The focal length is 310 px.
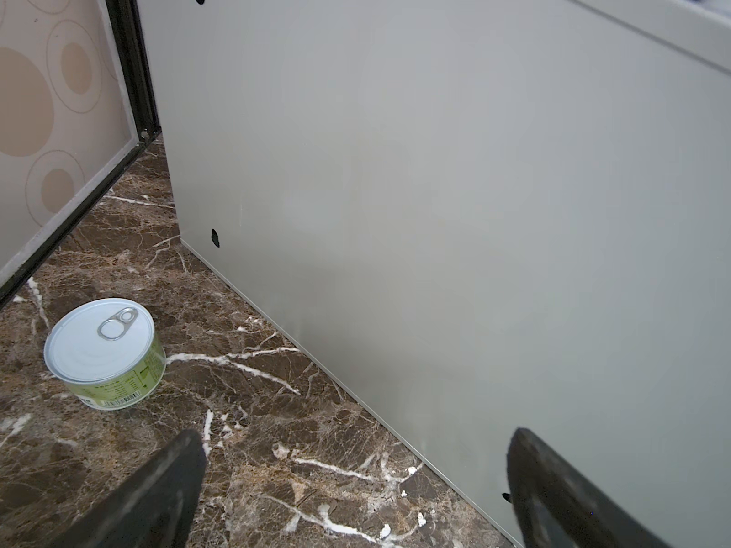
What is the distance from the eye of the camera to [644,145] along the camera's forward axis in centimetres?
11.8

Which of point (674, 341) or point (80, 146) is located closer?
point (674, 341)

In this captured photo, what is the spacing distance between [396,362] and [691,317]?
0.179m

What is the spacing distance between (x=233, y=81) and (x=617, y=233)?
232 mm

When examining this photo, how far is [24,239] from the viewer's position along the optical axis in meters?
0.377

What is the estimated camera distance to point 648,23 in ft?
0.337

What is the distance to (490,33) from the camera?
12.4 centimetres

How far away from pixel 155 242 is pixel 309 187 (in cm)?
29.8

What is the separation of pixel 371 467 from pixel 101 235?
41.6 cm

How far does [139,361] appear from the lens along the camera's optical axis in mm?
253

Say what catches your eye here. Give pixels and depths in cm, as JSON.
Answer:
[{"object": "green can", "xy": [104, 350], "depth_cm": 25.0}, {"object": "marble floor", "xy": [251, 451], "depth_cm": 29.0}]

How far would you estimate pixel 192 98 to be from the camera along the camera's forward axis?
23.5cm

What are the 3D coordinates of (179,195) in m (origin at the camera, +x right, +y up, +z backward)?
(-0.211, 0.083, -0.339)

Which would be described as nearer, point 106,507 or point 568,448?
point 106,507

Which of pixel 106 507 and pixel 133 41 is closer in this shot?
pixel 106 507

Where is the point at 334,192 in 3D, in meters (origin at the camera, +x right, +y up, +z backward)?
(-0.021, 0.050, -0.205)

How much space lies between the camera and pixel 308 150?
198 millimetres

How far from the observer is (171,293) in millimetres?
360
